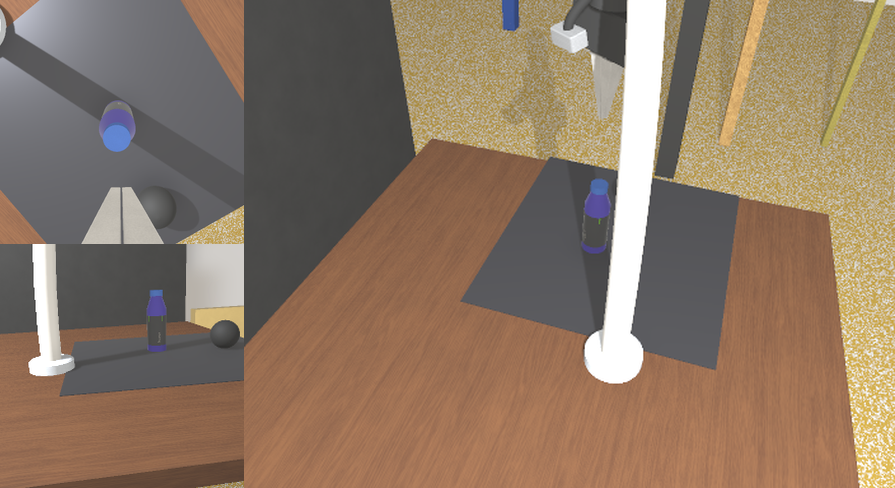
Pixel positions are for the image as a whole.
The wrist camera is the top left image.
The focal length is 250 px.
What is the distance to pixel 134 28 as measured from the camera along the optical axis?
0.375 m

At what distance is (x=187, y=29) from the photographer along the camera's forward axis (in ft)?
1.235

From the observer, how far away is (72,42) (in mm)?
379

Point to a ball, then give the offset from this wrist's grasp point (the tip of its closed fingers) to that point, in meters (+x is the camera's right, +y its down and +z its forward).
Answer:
[158, 205], offset (0.055, 0.084, 0.231)

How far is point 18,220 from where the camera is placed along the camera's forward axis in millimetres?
446

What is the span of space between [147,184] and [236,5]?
31.4 cm

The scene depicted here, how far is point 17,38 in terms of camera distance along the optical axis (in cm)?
37.6

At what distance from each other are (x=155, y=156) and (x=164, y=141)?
0.031 metres

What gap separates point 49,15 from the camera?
1.213 feet

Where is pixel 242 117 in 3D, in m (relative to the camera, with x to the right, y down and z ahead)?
(0.194, -0.007, 0.406)

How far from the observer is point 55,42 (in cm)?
37.8

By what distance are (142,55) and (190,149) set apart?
0.570 ft

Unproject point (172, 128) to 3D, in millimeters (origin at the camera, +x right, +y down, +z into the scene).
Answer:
(83, 11, 409)

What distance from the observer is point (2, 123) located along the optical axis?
405 millimetres

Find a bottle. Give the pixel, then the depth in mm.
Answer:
[117, 130], 263 mm
